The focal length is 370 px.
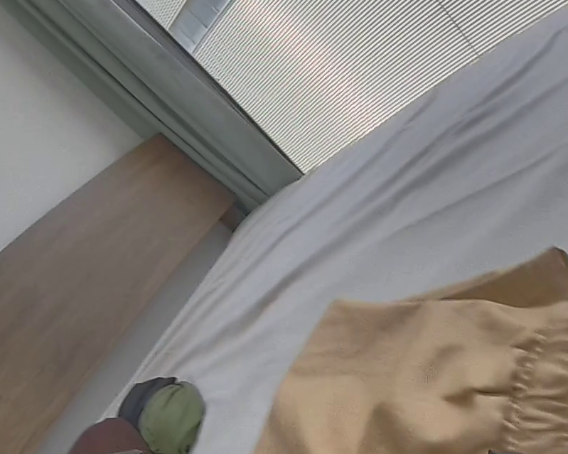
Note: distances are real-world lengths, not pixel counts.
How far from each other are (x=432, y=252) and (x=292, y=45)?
0.99 meters

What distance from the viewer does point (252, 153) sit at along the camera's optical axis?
126.7 centimetres

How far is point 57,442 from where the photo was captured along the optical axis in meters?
0.71

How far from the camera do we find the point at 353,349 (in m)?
0.24

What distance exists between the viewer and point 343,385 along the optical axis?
0.682 ft

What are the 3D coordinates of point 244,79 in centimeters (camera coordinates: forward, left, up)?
(123.8, 14.0, 50.4)

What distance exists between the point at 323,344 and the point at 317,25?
104.6cm

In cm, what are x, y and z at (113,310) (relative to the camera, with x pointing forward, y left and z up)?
(95.0, 47.1, -22.0)

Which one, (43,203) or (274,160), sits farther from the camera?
(274,160)

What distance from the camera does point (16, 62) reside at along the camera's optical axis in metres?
1.18

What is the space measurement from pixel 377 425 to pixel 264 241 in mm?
741

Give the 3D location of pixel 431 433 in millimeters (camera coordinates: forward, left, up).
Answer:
(125, -58, -81)

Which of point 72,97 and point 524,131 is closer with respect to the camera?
point 524,131

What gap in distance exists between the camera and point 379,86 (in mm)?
1073

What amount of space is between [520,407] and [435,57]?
1078mm

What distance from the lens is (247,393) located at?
0.38 metres

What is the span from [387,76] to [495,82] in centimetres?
53.0

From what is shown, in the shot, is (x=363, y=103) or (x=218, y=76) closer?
(x=363, y=103)

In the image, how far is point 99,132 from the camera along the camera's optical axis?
1279 millimetres

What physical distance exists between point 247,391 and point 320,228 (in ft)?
1.04

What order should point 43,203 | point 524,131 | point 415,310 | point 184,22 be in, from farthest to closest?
point 184,22, point 43,203, point 524,131, point 415,310

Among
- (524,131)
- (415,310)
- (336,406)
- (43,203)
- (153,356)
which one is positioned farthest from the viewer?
(43,203)

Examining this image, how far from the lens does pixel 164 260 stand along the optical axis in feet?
3.67
